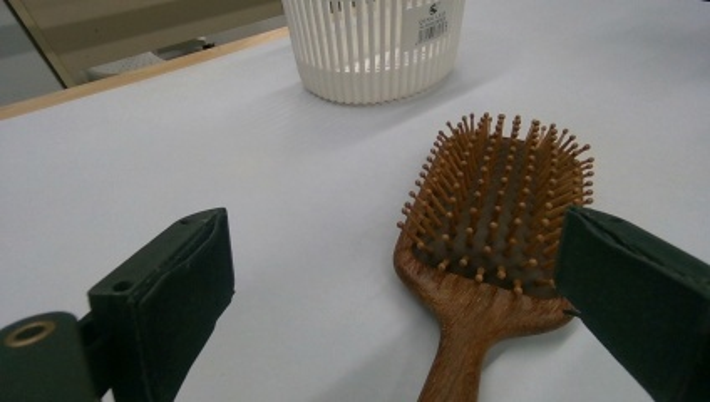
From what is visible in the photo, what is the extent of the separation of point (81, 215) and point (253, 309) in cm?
14.5

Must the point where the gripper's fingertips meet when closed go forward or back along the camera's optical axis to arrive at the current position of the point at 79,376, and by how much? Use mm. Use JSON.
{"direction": "back", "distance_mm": 66}

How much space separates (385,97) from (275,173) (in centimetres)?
11.3

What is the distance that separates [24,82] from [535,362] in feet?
4.820

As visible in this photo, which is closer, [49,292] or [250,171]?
[49,292]

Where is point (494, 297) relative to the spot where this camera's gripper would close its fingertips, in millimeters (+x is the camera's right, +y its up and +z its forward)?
(49, -33, 39)

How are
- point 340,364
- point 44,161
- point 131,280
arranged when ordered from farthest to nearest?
point 44,161
point 340,364
point 131,280

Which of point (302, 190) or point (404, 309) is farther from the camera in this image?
point (302, 190)

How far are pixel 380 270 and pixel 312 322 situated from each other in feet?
0.140

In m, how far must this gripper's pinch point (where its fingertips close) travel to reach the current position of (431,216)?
0.066

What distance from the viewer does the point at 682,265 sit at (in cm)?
6.5

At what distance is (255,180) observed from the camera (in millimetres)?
243

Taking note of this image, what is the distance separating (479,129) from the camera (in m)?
0.218

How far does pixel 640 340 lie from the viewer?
0.069 metres

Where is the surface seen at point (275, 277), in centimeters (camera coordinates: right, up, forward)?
(-4.1, -3.9, 18.6)

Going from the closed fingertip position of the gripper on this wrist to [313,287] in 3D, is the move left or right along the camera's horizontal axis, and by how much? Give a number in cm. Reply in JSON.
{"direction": "left", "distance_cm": 3.0}

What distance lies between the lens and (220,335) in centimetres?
16.5

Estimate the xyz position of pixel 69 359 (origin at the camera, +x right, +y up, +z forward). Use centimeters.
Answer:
(-4.0, -2.2, 5.0)

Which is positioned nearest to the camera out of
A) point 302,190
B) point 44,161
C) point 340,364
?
point 340,364

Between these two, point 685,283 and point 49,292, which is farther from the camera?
point 49,292

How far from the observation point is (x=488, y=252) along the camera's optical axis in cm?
14.8

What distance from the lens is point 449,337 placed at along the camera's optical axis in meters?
0.142

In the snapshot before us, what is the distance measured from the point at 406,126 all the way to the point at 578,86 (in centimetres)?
15.7

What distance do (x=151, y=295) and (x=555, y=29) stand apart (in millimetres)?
468

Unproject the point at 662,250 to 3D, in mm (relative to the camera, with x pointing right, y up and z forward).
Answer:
(59, -9, 69)

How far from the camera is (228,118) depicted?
0.305 meters

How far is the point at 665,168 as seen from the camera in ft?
0.737
